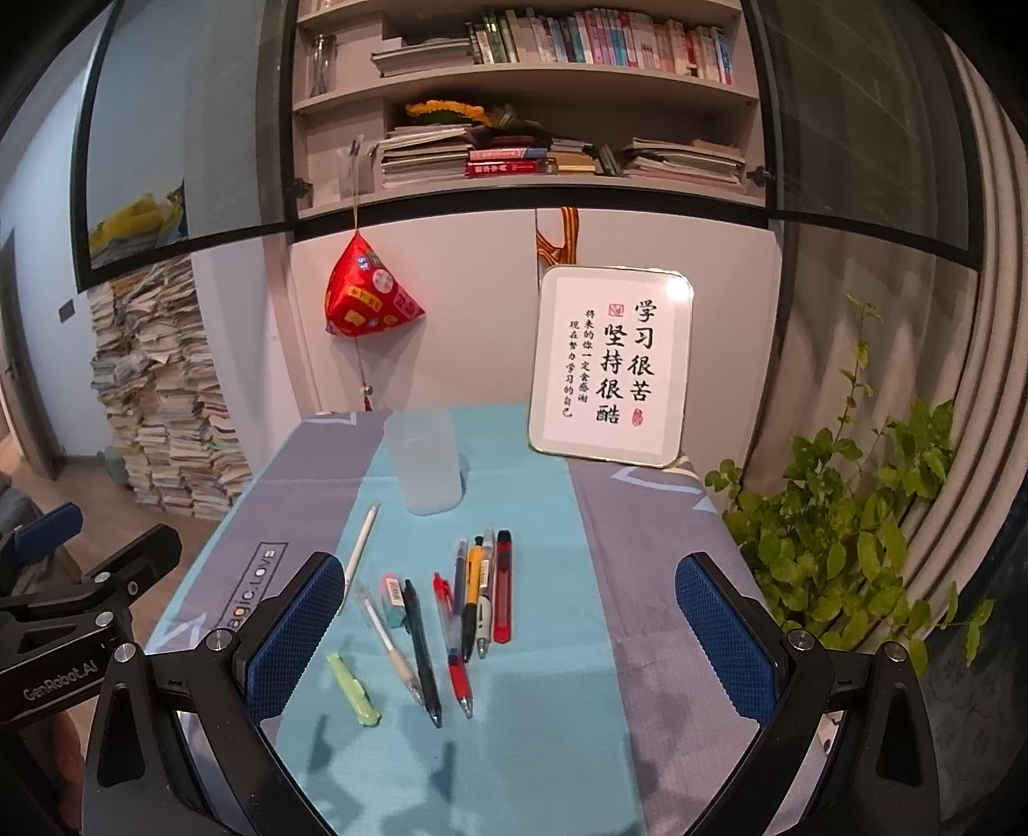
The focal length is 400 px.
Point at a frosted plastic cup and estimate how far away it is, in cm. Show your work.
Pixel: (423, 477)
Endpoints: (416, 410), (429, 514)
Size in the image = √((429 − 416)² + (514 − 410)²) = 105 px
Real size ≈ 11.1 cm
Depth = focal length × real size / size in the image = 400 × 11.1 / 105 = 42.3 cm
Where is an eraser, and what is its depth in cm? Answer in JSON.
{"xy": [390, 593], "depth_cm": 29.7}
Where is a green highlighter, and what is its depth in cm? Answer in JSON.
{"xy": [362, 707], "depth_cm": 21.5}
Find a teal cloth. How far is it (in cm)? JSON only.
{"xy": [540, 761], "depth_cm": 19.0}
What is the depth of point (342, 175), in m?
0.636
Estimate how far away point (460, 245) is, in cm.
68.5
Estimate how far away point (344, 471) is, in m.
0.485
